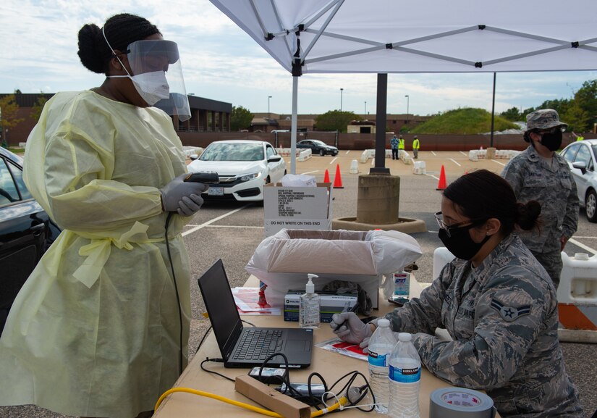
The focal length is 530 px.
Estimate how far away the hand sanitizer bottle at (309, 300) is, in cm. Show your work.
Endpoints: (309, 273), (309, 328)
Physical size ≈ 27.5 cm
Apparent size = 328 - 273 = 55 px
Depth = focal length × physical size / apparent size = 530 × 27.5 / 55 = 265.0 cm
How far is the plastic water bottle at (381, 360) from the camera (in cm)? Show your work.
Endpoints: (386, 319), (376, 411)
Physical size ≈ 34.3 cm
Apparent size = √((386 - 376)² + (411 - 319)²) = 93 px
Depth = focal length × physical size / apparent size = 530 × 34.3 / 93 = 195.5 cm
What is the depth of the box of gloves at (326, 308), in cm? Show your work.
Endpoints: (283, 306), (356, 308)
Physical size ≈ 38.1 cm
Apparent size = √((356 - 283)² + (308 - 306)²) = 73 px
Depth = focal length × physical size / apparent size = 530 × 38.1 / 73 = 276.6 cm
